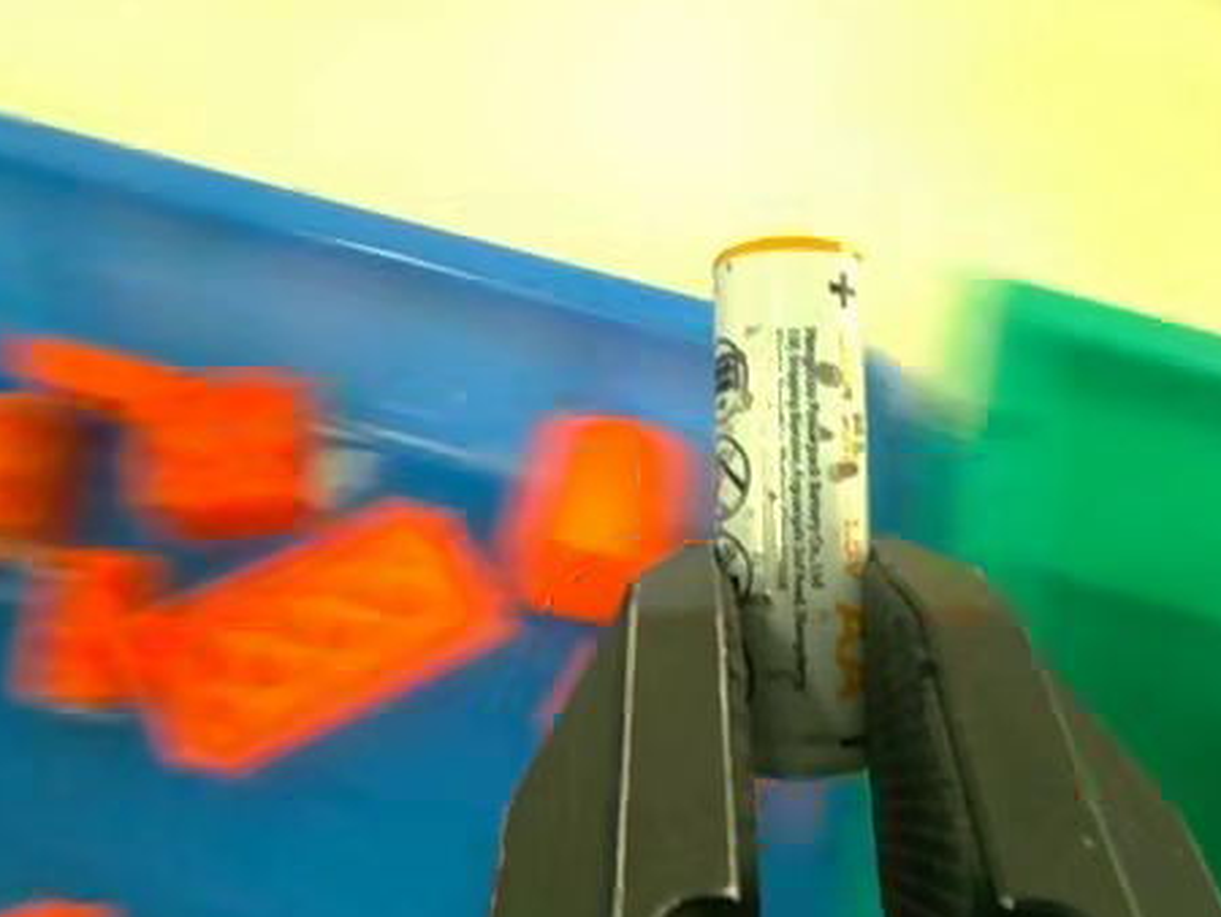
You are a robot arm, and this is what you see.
true width of the upright battery:
1.3 centimeters
the upright battery length:
4.7 centimeters
